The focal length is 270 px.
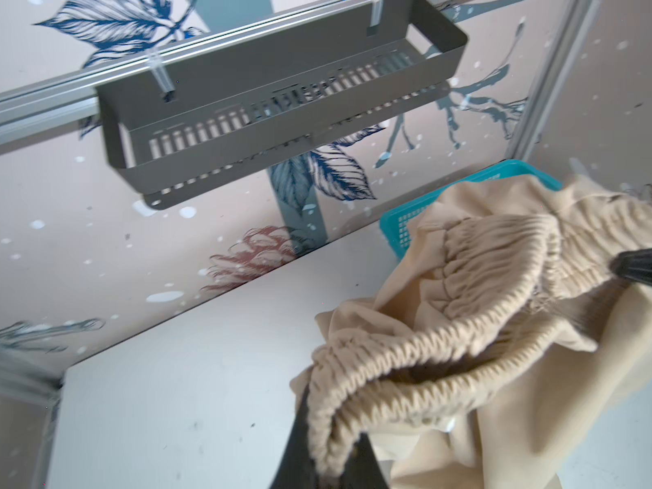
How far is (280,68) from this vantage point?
0.36 metres

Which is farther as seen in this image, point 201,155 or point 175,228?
point 175,228

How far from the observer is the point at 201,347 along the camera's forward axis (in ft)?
1.78

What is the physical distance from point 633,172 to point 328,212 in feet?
2.04

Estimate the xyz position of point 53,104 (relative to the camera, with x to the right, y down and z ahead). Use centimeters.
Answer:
(-28.9, -13.9, 28.8)

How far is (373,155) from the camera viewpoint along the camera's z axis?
58.0cm

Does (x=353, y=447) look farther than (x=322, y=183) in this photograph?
No

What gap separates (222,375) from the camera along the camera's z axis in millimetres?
505

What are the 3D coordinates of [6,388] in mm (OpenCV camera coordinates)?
(-570, 239, 494)

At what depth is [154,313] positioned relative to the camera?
0.58m

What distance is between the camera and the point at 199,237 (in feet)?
1.71

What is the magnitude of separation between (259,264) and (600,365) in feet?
1.87

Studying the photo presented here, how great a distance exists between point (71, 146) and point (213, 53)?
0.730ft

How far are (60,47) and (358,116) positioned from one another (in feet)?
1.10

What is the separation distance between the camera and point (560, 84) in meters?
0.60

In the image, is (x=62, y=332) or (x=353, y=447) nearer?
(x=353, y=447)

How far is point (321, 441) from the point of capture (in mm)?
68

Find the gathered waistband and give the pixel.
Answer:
(423, 360)
